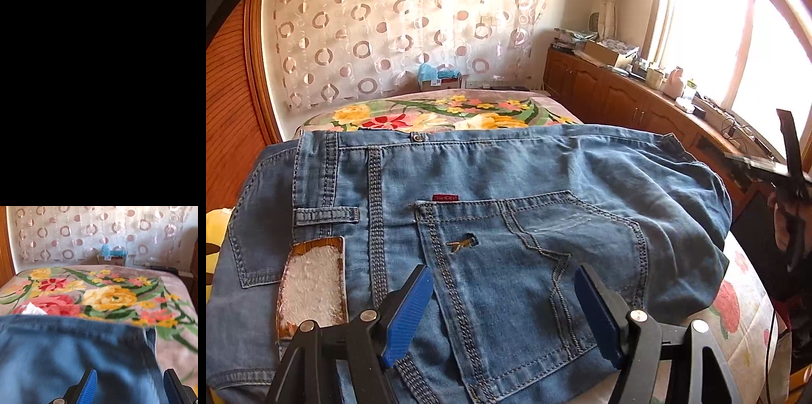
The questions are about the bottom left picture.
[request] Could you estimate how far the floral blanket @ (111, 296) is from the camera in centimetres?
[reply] approximately 89.0 cm
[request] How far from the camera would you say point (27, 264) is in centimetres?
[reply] approximately 201.2 cm
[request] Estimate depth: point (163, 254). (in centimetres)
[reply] approximately 172.4 cm
